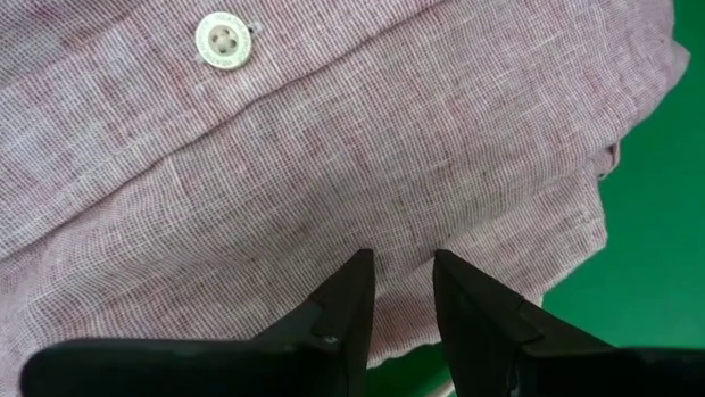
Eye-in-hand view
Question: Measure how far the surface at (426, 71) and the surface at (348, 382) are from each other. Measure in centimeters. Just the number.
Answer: 8.6

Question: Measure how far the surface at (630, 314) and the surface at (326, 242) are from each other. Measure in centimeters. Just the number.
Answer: 15.2

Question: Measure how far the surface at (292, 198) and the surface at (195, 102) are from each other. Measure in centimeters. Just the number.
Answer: 3.7

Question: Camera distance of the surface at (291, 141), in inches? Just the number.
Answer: 4.1

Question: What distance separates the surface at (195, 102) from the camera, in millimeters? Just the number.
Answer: 101

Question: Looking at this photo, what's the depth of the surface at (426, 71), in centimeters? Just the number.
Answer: 10.9

